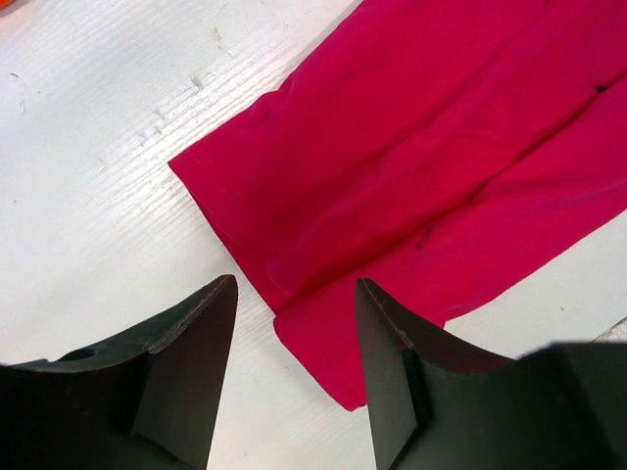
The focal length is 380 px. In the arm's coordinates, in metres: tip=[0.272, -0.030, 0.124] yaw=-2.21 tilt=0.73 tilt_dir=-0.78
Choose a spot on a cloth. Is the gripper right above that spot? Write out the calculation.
Cloth: pixel (443, 147)
Where the gripper would land: (283, 241)
Error right in the picture ≈ 0.104 m
Error up in the picture ≈ 0.061 m
Picture right, in the arm's axes = (cos(yaw), sin(yaw)) = (cos(-2.21), sin(-2.21)) = (-0.597, -0.803)
Picture up, in the arm's axes = (-sin(yaw), cos(yaw)) = (0.803, -0.597)
Move = error right × picture right + error up × picture up = 0.104 × (-0.597, -0.803) + 0.061 × (0.803, -0.597) = (-0.013, -0.120) m
Target = tip + move = (0.272, -0.030) + (-0.013, -0.120) = (0.259, -0.150) m
Length of the move = √((-0.013)² + (-0.120)²) = 0.121 m
Lined up (within 0.02 m)? 0.121 ≥ 0.02, so no
